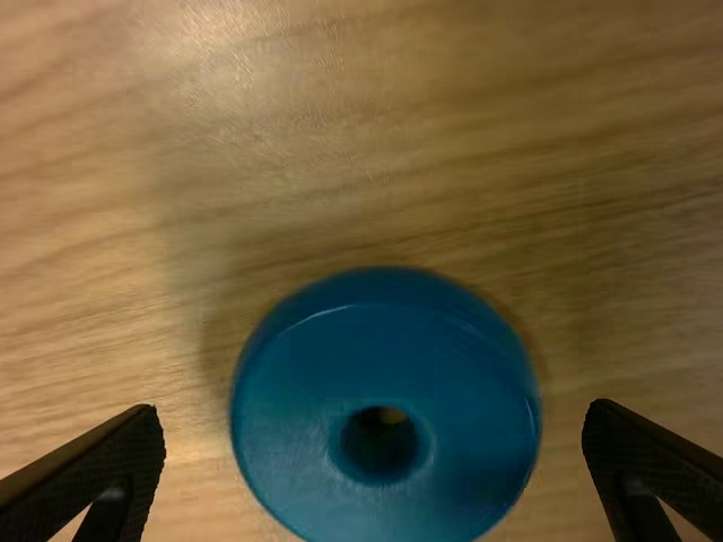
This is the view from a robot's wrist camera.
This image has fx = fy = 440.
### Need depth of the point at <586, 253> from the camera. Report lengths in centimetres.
9 cm

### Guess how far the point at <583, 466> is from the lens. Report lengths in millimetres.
108 mm

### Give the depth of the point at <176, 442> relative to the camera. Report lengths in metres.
0.12 m

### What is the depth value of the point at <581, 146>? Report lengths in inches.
3 in

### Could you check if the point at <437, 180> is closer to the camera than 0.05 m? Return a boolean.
false

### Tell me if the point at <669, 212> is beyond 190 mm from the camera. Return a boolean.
false

